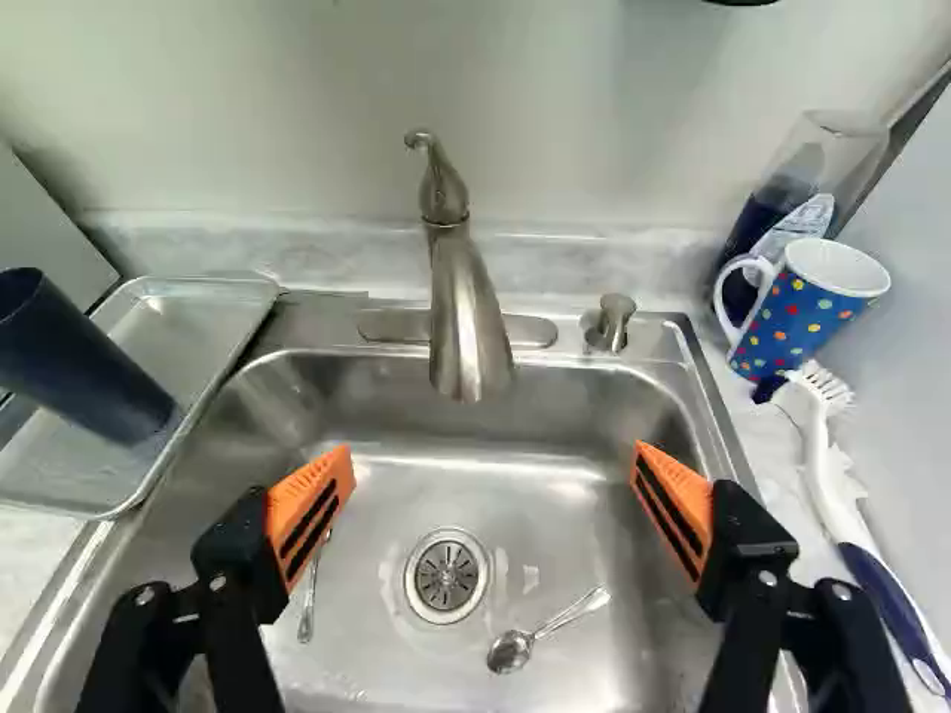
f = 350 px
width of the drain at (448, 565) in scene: 11.2 cm
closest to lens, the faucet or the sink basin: The faucet
